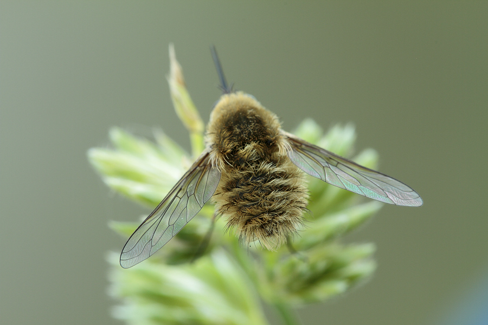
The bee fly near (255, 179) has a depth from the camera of 44 millimetres.
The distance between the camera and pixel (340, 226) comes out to 52 millimetres.
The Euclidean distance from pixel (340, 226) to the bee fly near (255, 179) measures 11 millimetres.
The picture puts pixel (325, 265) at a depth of 53 millimetres.
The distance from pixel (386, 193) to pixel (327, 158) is 5 millimetres.
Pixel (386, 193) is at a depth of 44 millimetres.
